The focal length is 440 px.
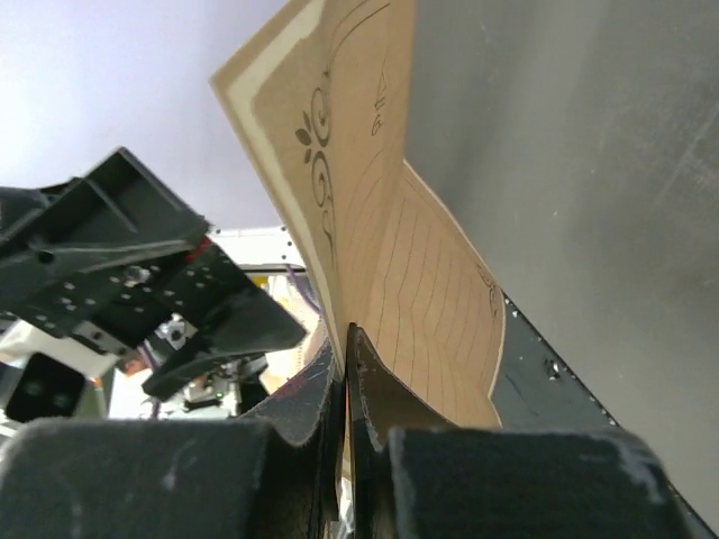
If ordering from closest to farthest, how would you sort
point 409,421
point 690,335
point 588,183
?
point 409,421 < point 690,335 < point 588,183

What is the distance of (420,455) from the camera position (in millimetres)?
32

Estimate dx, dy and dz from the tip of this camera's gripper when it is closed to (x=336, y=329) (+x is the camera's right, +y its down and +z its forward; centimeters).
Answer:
(-0.2, -0.5, -3.0)

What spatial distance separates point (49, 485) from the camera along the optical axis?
0.030 m

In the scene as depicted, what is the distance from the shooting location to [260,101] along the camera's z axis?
0.084m

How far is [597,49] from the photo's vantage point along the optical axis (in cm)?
34.4

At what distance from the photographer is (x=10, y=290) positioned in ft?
0.678

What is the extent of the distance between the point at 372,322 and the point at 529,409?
31.4 centimetres

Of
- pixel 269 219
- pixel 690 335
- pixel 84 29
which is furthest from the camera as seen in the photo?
pixel 269 219

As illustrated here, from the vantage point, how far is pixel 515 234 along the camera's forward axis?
44.0cm

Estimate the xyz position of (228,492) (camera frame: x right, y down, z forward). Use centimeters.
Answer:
(-0.9, 1.5, 3.0)

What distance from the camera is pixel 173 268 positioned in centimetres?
27.2

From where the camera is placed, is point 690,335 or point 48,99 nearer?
point 690,335

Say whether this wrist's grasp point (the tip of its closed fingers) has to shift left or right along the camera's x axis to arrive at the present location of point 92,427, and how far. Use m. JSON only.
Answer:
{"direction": "left", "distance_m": 0.017}

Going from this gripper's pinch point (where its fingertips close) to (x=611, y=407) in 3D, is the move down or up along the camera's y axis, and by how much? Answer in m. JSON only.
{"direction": "down", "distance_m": 0.085}

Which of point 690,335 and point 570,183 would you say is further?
point 570,183

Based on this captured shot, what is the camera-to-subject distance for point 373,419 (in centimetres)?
7.3

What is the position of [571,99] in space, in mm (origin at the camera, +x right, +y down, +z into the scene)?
(180, -147, 370)

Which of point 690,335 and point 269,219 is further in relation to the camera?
point 269,219

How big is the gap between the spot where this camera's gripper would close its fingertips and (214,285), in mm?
167

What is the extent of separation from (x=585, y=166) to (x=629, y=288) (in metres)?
0.105

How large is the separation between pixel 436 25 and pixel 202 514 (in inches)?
25.19

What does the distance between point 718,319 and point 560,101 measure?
0.216 m

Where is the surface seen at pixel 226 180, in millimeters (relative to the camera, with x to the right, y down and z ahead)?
(-235, -165, 777)

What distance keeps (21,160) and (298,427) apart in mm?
800

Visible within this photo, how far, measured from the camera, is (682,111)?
11.29 inches

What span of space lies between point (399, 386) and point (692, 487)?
312 mm
